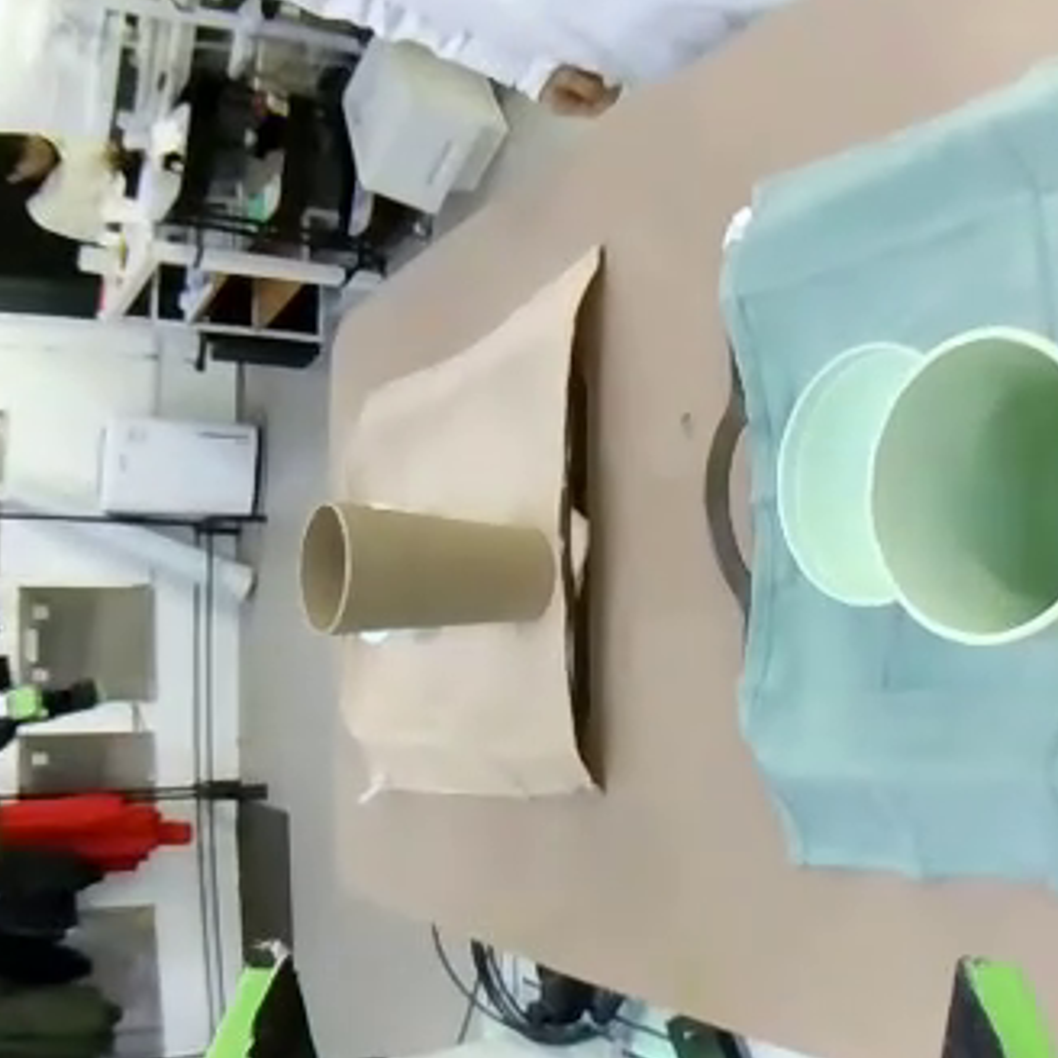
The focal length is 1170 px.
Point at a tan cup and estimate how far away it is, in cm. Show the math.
Location: (385, 566)
Endpoints: (301, 569), (556, 569)
Apparent size = 556 − 301 = 255 px
Physical size ≈ 17.0 cm
Distance = focal length × physical size / apparent size = 1170 × 17.0 / 255 = 78.0 cm
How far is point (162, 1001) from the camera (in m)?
4.182
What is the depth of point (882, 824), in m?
0.550
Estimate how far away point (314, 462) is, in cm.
369.1
